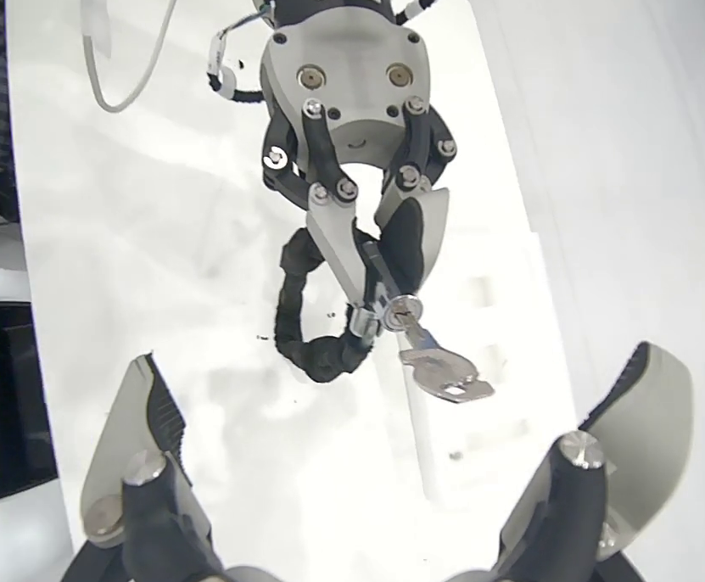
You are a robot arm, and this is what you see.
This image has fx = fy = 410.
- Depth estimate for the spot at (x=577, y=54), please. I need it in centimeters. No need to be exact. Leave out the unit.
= 156
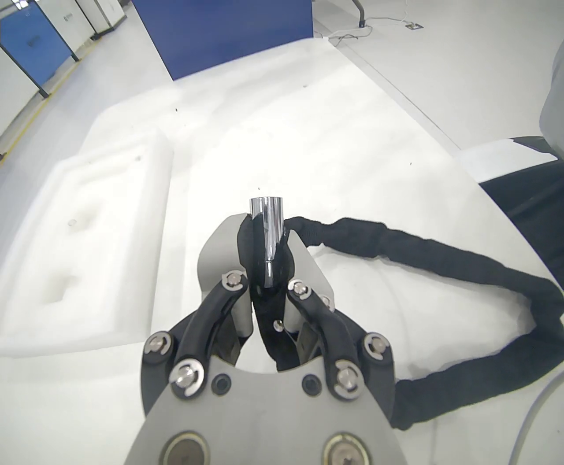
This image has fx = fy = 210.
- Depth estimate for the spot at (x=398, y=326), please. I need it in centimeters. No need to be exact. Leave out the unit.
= 16
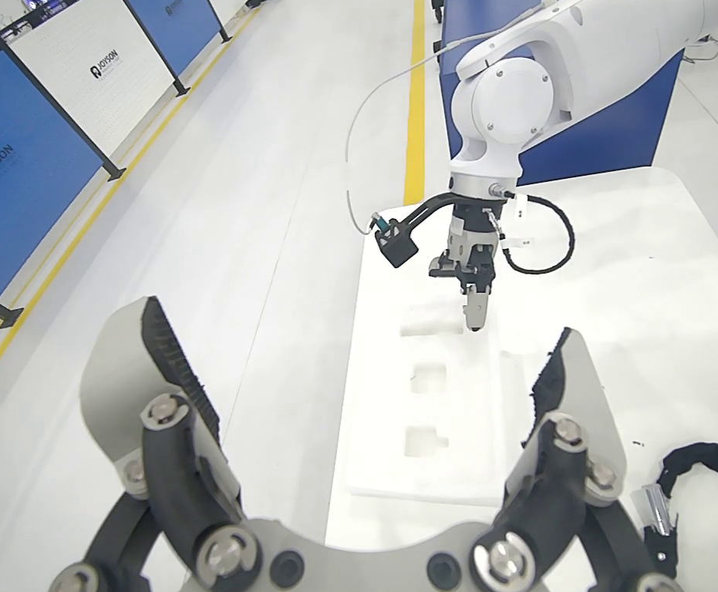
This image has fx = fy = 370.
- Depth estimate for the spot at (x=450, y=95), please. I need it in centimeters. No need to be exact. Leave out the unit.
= 70
